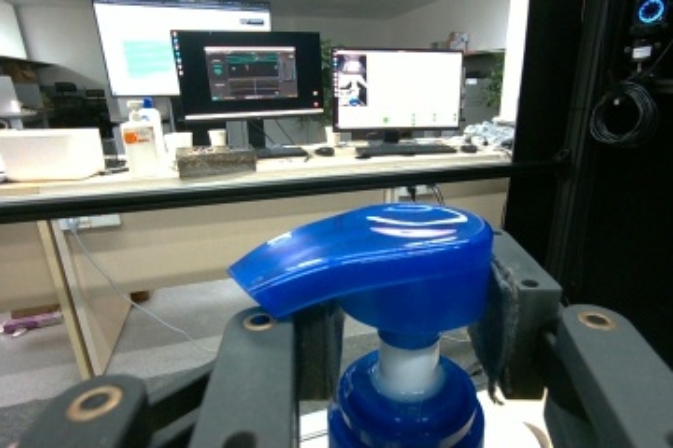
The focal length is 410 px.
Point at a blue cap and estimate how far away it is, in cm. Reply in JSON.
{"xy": [393, 258], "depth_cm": 7.4}
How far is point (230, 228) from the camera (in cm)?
150.2
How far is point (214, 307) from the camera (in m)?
1.997
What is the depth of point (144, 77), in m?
4.117
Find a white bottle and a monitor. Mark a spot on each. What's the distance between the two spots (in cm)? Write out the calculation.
White bottle: at (137, 131), depth ≈ 129.7 cm
Monitor: at (395, 86), depth ≈ 181.9 cm
Offset across the image ≈ 91.9 cm
Depth offset = 181.9 - 129.7 = 52.2 cm
Straight-line distance = sqrt(offset across the image^2 + depth offset^2) = sqrt(91.9^2 + 52.2^2) = 105.7 cm
